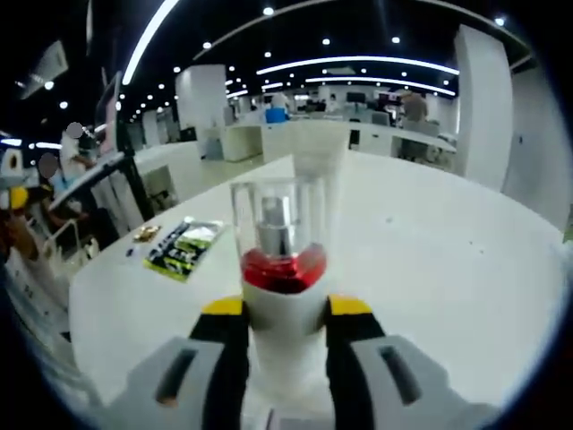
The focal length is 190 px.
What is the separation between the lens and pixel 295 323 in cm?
7.8

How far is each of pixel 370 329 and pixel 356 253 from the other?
0.715ft

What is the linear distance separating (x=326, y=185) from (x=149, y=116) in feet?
18.882

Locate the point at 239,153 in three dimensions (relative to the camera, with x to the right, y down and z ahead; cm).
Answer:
(-93.8, -119.1, 350.2)

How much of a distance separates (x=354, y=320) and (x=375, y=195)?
0.416 metres

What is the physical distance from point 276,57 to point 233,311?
556.9cm

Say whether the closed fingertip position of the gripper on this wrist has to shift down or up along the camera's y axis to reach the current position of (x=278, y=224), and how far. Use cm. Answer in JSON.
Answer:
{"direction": "up", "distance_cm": 5.1}

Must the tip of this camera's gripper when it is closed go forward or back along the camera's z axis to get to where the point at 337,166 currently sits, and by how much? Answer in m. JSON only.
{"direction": "forward", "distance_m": 0.021}

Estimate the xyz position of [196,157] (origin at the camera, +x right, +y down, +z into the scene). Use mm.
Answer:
(-949, -594, 1746)

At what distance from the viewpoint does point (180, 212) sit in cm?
42.1

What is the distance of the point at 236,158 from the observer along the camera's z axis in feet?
11.449

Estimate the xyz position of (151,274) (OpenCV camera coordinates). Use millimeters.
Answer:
(-228, 103, 244)

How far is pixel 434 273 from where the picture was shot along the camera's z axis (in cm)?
20.8

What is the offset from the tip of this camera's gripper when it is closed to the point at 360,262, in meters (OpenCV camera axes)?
(0.097, 0.017, 0.126)

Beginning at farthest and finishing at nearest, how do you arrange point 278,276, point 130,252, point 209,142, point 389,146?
point 209,142
point 389,146
point 130,252
point 278,276

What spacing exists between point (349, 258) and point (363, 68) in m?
6.215

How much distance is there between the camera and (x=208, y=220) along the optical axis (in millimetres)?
380

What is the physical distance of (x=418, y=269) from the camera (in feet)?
0.731

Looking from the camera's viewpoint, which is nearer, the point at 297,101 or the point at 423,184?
the point at 423,184

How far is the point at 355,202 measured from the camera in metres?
0.409

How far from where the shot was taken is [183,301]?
206mm

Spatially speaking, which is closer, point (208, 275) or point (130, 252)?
point (208, 275)

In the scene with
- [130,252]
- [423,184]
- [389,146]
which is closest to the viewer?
[130,252]

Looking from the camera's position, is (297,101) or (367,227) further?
(297,101)

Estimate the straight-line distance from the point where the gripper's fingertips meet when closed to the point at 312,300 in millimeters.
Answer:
52

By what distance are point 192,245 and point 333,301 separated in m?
0.291

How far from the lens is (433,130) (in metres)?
2.324
